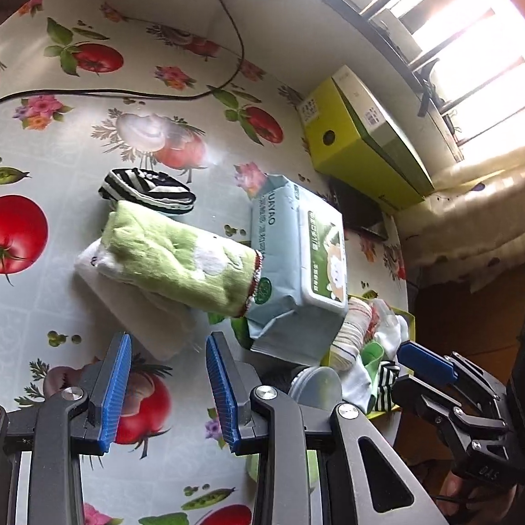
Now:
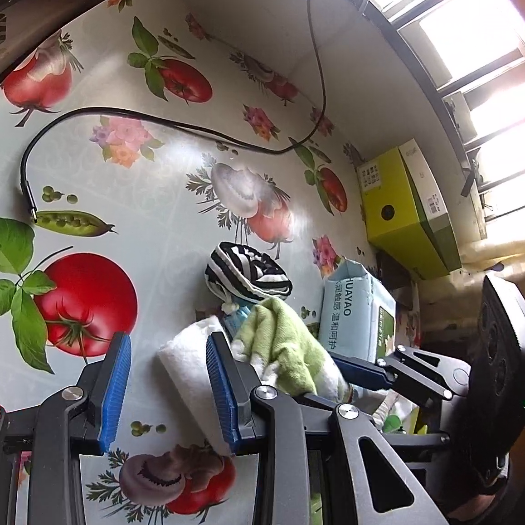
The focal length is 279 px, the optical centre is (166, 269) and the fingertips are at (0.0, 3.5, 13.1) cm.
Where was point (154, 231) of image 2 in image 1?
[62, 172]
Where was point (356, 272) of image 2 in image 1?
[278, 184]
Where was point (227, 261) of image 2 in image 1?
[117, 179]
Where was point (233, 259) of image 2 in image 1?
[123, 177]
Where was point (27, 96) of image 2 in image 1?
out of view
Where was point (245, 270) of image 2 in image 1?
[134, 184]
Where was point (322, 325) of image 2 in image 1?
[252, 241]
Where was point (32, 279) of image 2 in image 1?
out of view
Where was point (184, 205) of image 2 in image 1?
[89, 149]
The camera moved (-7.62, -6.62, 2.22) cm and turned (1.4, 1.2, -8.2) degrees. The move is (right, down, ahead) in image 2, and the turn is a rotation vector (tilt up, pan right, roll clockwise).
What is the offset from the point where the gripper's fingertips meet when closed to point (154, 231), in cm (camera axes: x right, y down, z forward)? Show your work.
In image 1: (62, 172)
Lens distortion: too large to triangulate
Estimated depth: about 20.6 cm
Right of the camera = (x - centre x) * depth / focal length = (154 - 166) * 20.6 / 279 = -0.9 cm
Down from the camera = (y - centre y) * depth / focal length = (231 - 269) * 20.6 / 279 = -2.8 cm
From the fingertips = (right, down, depth) - fingertips = (-0.9, -2.8, 20.6) - (0.0, 3.5, 13.1) = (-0.9, -6.3, 7.5) cm
If I closed now, would that point be between the fingertips? no
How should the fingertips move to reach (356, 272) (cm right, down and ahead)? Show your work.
In image 1: (278, 184)
Lens distortion: too large to triangulate
Estimated depth: about 23.7 cm
Right of the camera: about 19.4 cm
Down from the camera: about 0.3 cm
From the fingertips = (right, down, depth) - fingertips = (19.4, 0.3, 23.7) - (0.0, 3.5, 13.1) = (19.4, -3.2, 10.6) cm
If I closed now, would that point be between the fingertips? no
